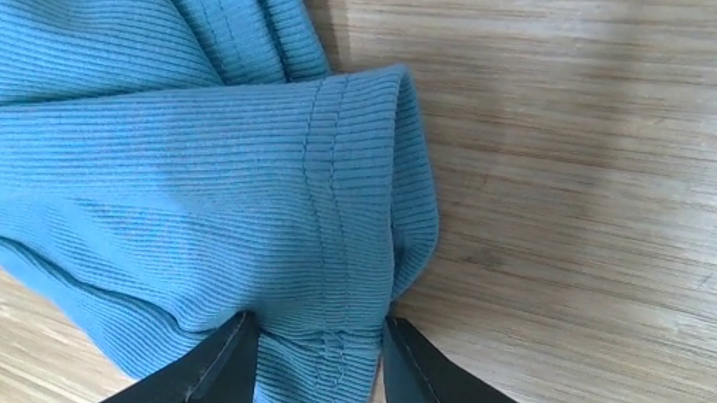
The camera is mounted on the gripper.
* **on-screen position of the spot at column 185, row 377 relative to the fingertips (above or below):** below
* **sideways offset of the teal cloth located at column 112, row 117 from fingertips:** 4.5 cm left
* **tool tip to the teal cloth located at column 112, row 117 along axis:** 2.1 cm
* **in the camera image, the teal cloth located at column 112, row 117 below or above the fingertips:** above
